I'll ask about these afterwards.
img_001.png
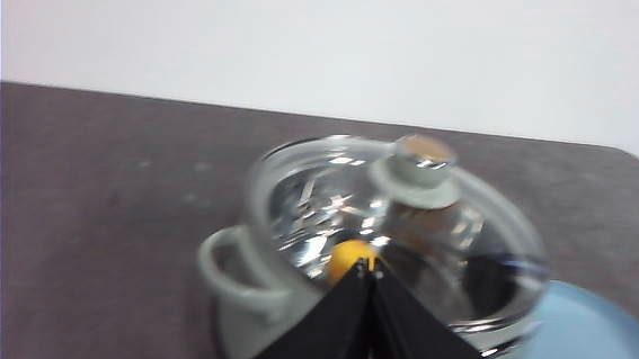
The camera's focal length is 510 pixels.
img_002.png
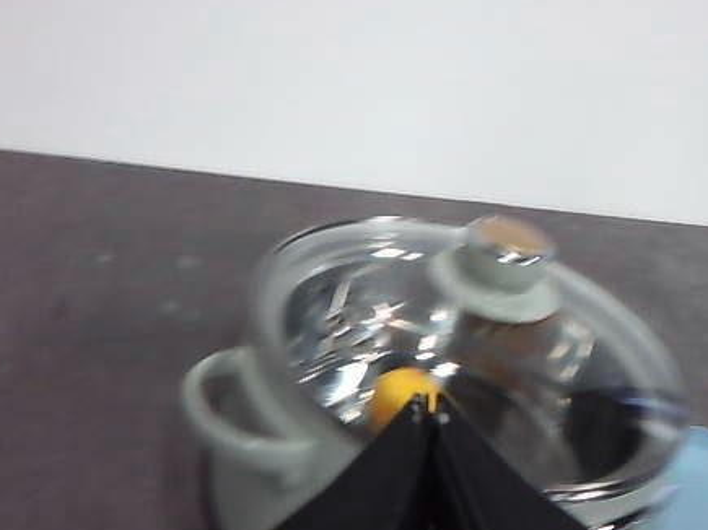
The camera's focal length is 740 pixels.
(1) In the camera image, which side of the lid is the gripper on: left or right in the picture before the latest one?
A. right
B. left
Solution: B. left
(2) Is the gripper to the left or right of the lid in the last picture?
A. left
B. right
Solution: A. left
